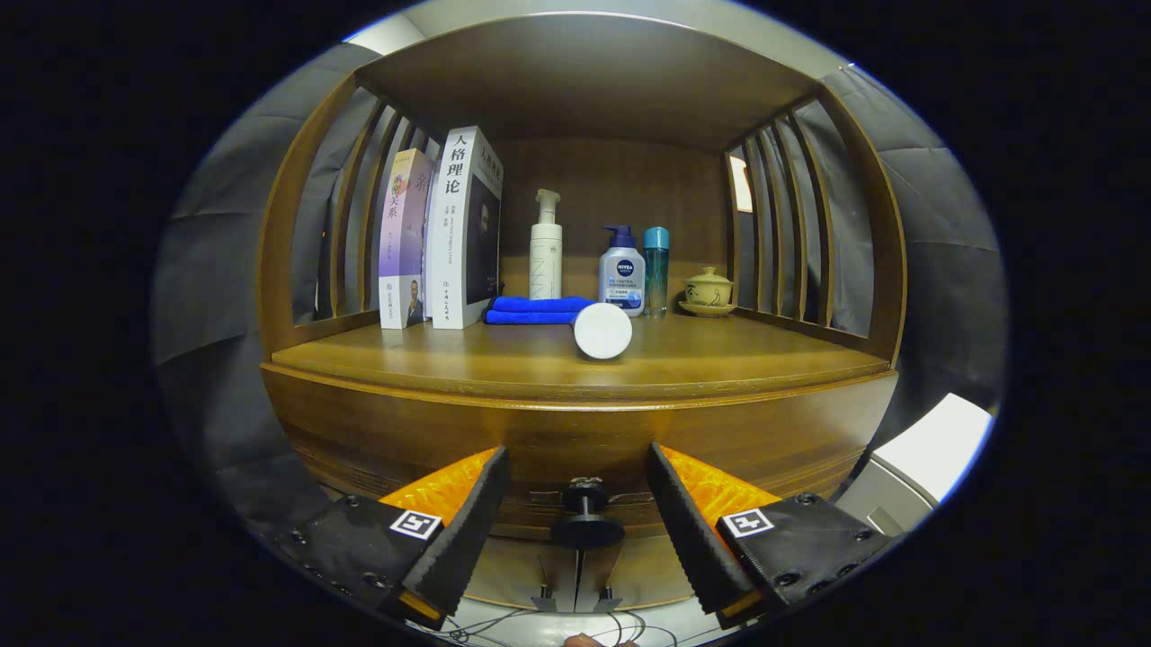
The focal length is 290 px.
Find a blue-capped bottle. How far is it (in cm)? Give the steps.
Location: (621, 263)
Endpoints: (599, 270), (645, 271)
Apparent size = √((645 − 599)² + (271 − 270)²) = 46 px
Actual size ≈ 5.9 cm
Depth = focal length × actual size / apparent size = 290 × 5.9 / 46 = 37.2 cm
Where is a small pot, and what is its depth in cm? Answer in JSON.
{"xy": [705, 288], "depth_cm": 38.4}
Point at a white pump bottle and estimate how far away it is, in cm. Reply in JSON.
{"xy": [545, 250], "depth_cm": 36.0}
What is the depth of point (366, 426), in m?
0.14
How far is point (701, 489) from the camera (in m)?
0.10
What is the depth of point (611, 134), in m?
0.40
